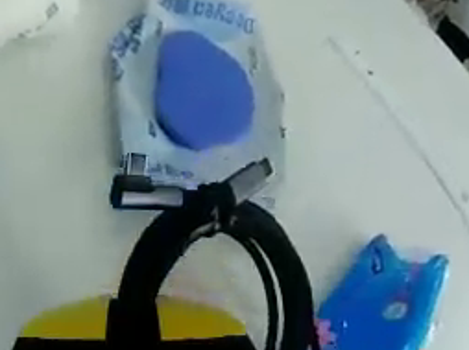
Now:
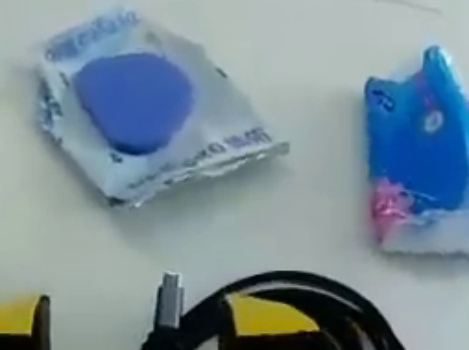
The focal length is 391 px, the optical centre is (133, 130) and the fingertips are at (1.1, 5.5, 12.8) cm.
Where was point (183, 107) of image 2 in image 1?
[233, 132]
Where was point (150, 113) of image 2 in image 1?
[204, 114]
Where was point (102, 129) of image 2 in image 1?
[157, 95]
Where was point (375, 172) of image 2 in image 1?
[324, 313]
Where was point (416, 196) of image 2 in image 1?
out of view
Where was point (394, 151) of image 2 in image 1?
[349, 309]
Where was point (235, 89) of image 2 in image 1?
[282, 154]
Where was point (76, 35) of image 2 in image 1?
[195, 0]
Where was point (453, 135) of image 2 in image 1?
[400, 333]
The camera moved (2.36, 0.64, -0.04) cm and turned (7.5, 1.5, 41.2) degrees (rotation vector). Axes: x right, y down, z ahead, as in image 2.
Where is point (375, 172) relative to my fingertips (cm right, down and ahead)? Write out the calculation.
In image 1: (324, 313)
Lens distortion: too large to triangulate
Estimated depth ~ 18.5 cm
Right of the camera ~ 13.4 cm
Down from the camera ~ 2.3 cm
Offset = (right, down, depth) - fingertips = (13.4, 2.3, 18.5) - (1.1, 5.5, 12.8) = (12.3, -3.2, 5.7) cm
Would the fingertips close on that exact spot? no
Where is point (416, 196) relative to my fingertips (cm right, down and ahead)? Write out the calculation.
In image 1: out of view, so can't triangulate
Estimated depth ~ 16.1 cm
Right of the camera ~ 14.6 cm
Down from the camera ~ 3.4 cm
Offset = (right, down, depth) - fingertips = (14.6, 3.4, 16.1) - (1.1, 5.5, 12.8) = (13.5, -2.1, 3.3) cm
Would the fingertips close on that exact spot? no
